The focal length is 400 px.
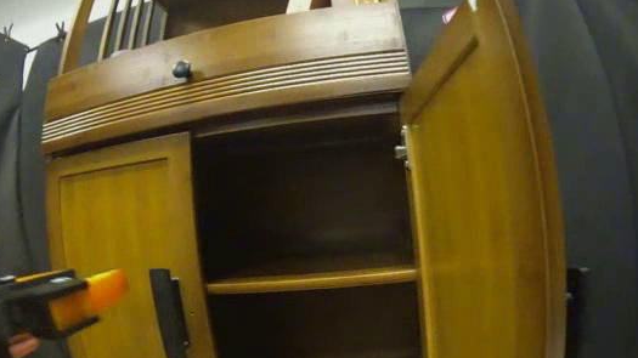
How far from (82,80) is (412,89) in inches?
21.08

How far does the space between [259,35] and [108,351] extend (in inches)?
23.38

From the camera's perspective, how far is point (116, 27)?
2.885 feet

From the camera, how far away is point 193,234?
50.0 centimetres

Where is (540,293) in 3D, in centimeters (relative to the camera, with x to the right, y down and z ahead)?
(10.1, 5.8, 15.0)

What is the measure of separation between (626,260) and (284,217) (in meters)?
0.96

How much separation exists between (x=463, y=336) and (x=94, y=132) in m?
0.58

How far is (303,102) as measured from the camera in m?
0.49

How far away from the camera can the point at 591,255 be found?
85.7 centimetres

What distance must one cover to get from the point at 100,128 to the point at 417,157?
46.7cm

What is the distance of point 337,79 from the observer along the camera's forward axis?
0.49 metres

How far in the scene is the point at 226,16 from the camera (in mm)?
1030

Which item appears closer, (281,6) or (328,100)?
(328,100)

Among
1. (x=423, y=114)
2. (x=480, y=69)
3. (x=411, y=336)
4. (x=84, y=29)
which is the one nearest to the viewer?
(x=480, y=69)

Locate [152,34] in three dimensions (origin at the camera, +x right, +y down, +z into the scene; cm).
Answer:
(-51.4, -51.0, 104.6)

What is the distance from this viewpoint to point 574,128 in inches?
36.27

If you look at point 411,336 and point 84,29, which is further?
point 411,336

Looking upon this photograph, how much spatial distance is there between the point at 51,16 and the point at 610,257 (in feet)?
8.03

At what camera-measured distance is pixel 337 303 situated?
0.88 meters

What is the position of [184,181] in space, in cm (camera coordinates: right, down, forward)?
(-18.6, 0.1, 51.3)

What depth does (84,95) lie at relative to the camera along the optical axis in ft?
1.81

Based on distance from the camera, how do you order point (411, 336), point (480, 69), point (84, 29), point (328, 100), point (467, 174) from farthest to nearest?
1. point (411, 336)
2. point (84, 29)
3. point (328, 100)
4. point (467, 174)
5. point (480, 69)

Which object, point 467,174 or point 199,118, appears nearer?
point 467,174
